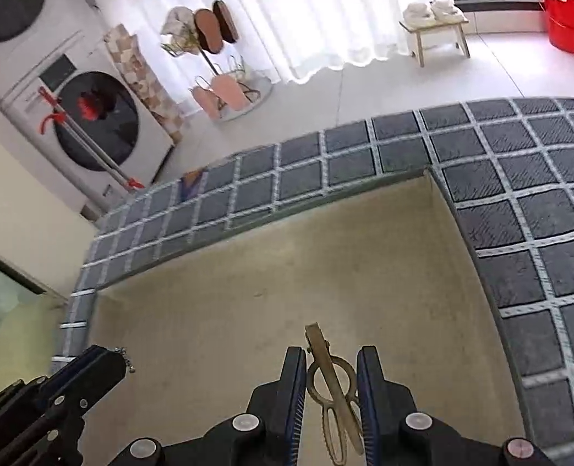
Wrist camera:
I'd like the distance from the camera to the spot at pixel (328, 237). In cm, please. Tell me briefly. Its depth is about 21.6 centimetres.
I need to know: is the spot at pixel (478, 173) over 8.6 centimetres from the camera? Yes
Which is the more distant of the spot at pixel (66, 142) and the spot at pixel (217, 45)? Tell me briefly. The spot at pixel (217, 45) is more distant.
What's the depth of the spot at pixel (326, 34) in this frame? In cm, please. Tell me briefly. About 146.1 centimetres from the camera.
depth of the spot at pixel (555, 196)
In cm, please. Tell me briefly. It's 16.7 centimetres away.
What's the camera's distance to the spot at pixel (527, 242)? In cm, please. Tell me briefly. The camera is 16.2 centimetres from the spot at pixel (527, 242).
